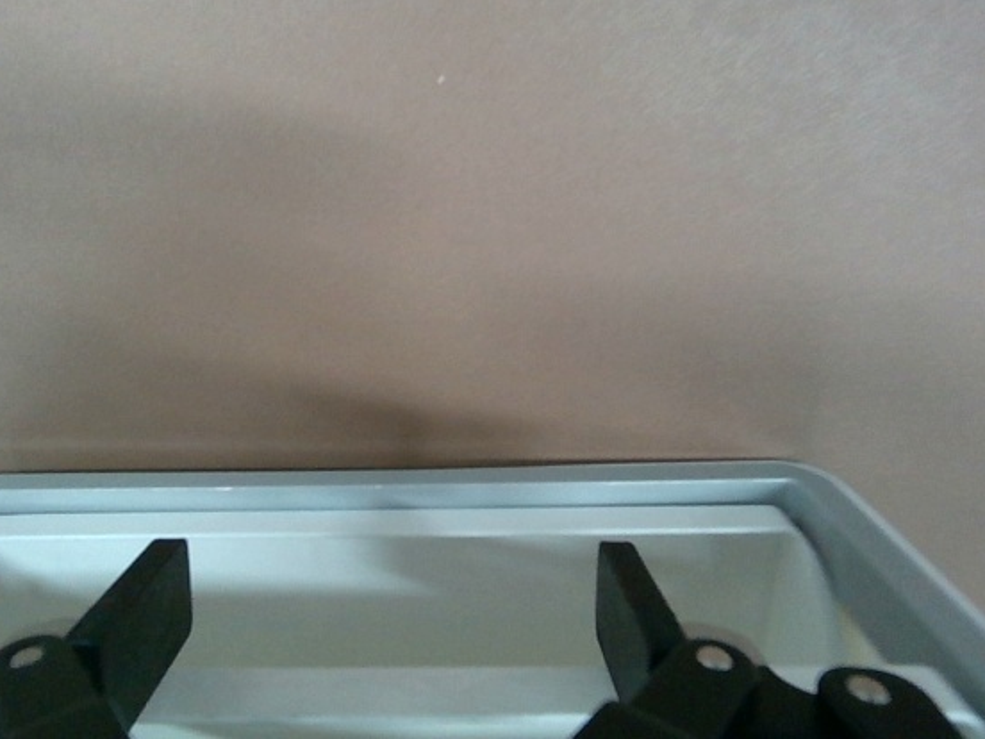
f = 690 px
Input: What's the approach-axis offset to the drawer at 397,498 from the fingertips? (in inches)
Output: I'd say 1.5 inches.
